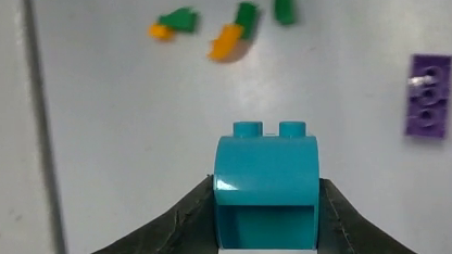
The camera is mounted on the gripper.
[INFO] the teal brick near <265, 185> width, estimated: 3.2 centimeters
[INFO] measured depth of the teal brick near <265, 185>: 12.8 centimeters
